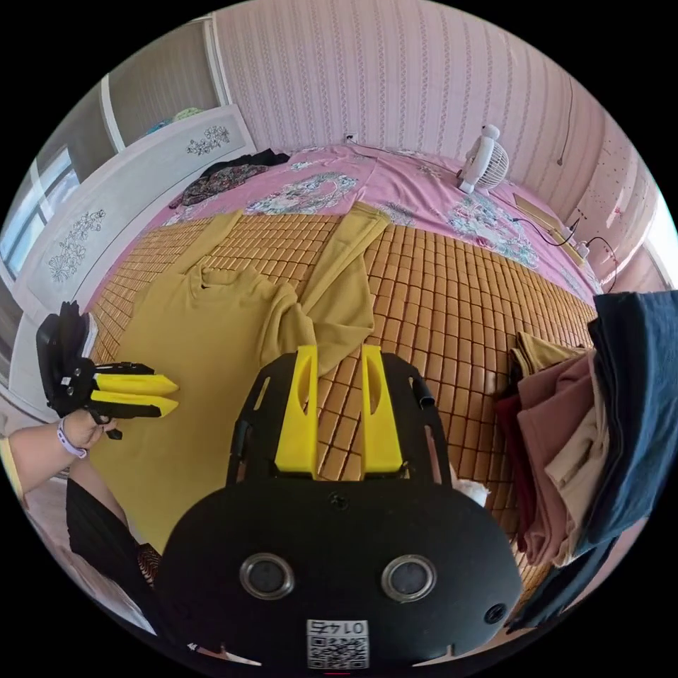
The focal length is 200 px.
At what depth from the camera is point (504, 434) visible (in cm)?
20.7

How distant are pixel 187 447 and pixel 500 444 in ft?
1.544

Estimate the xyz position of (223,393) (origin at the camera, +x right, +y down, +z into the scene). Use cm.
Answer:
(-17.9, 8.2, 27.1)

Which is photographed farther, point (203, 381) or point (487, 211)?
point (487, 211)

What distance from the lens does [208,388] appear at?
27.6 centimetres

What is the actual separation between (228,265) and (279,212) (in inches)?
9.72

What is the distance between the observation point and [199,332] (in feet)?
1.079

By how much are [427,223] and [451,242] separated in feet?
0.283

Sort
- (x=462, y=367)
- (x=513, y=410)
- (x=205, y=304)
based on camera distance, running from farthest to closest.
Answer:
(x=205, y=304) → (x=462, y=367) → (x=513, y=410)

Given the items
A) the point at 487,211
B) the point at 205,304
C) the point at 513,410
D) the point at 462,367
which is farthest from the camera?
the point at 487,211

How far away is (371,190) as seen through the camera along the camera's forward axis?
54.9 centimetres

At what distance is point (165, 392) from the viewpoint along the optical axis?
0.865 ft

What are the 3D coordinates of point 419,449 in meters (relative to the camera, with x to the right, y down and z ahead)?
(0.029, 0.039, 0.060)

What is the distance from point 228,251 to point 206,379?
33.8 cm

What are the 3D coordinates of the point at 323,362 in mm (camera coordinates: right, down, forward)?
(-23, 34, 281)

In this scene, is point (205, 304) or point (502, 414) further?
point (205, 304)

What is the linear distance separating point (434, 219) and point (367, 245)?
0.801 ft

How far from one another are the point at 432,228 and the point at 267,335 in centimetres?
46.1

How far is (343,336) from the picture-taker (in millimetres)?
300

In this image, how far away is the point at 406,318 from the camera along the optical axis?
0.309 meters

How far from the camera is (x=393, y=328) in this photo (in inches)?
11.85

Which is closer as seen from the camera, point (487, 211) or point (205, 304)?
point (205, 304)

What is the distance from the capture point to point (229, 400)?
0.265m
